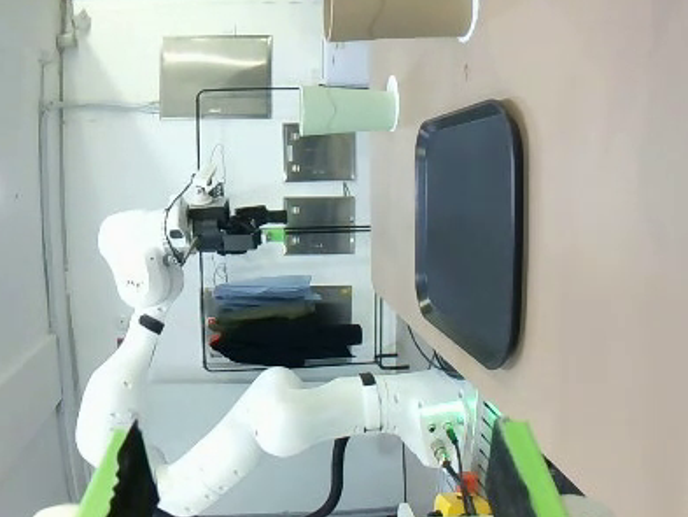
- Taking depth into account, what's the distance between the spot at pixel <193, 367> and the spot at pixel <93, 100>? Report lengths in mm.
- 2038 millimeters
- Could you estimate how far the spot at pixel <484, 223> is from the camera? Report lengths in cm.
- 64.1 centimeters
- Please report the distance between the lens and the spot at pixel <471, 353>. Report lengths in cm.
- 67.1 centimeters
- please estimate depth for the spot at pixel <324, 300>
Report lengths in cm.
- 436.4 centimeters
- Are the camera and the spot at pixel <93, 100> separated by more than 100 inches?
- yep
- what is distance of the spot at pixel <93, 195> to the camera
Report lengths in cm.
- 423.4 centimeters
